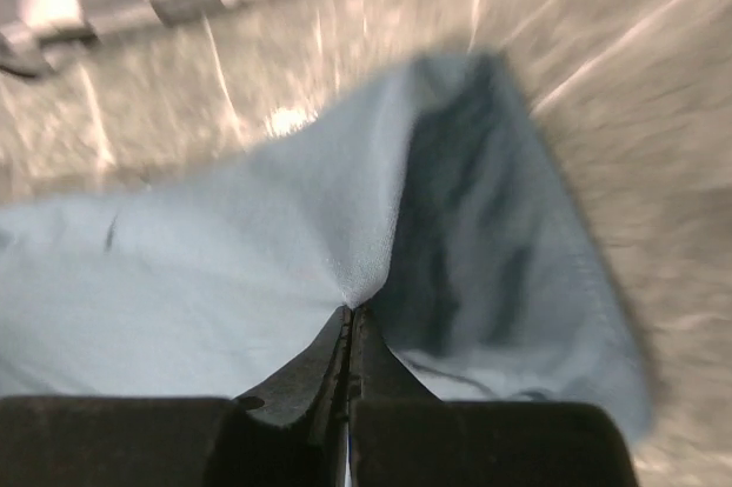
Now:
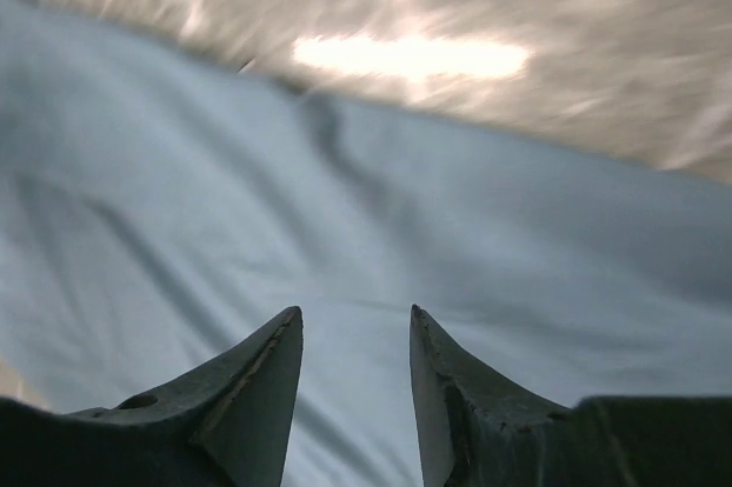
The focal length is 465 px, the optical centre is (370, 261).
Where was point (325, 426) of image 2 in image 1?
hidden
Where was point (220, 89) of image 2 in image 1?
[132, 199]
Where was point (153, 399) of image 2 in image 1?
on the gripper
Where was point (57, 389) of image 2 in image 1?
hidden
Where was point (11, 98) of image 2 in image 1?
out of view
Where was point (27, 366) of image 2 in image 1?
hidden
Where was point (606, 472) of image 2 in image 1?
on the gripper
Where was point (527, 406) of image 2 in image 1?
on the gripper
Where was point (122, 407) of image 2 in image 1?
on the gripper
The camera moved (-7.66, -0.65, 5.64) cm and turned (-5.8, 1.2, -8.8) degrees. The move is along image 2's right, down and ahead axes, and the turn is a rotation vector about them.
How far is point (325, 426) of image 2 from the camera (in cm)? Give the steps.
Same point in image 1: hidden, so can't triangulate
Depth by eye ≈ 28.4 cm
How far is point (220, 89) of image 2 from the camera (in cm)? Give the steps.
Same point in image 1: (132, 199)
Lens distortion: small
Without the rotation = (132, 199) rotated by (5.8, -1.2, 8.8) degrees = (130, 111)
Parallax in x = 130 - 220 = -90 px
Pixels from centre = 130 - 370 = -240 px
Depth = (focal length * move right - pixels from centre * move ahead) / parallax = (465 * (-7.66) - (-240) * 5.64) / (-90) = (-3561.9 - (-1353.6)) / (-90) = -2208.3 / (-90) = 24.5 cm
